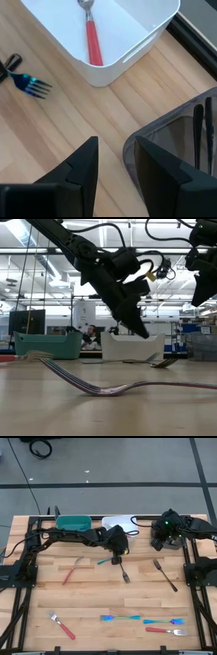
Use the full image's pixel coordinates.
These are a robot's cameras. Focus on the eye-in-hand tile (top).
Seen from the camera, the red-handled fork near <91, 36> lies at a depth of 28.9 centimetres.
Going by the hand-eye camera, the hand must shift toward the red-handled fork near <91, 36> up.
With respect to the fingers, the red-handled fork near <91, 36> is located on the left.
